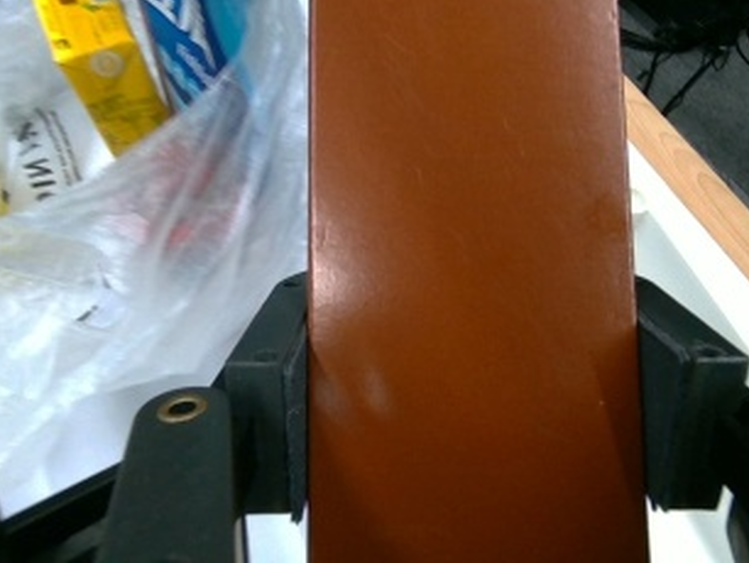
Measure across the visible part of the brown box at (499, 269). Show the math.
Physical span ≈ 4.8 cm
Opposite edges: (309, 269), (630, 269)
Apparent span = 630 - 309 = 321 px
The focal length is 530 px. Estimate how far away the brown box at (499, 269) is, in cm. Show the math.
Distance from the camera = focal length · physical span / apparent span = 530 · 4.8 / 321 = 7.9 cm
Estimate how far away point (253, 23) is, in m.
0.23
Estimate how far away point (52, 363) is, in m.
0.23
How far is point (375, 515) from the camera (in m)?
0.08
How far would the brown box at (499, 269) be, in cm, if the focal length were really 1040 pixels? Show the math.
Distance from the camera = focal length · physical span / apparent span = 1040 · 4.8 / 321 = 15.6 cm
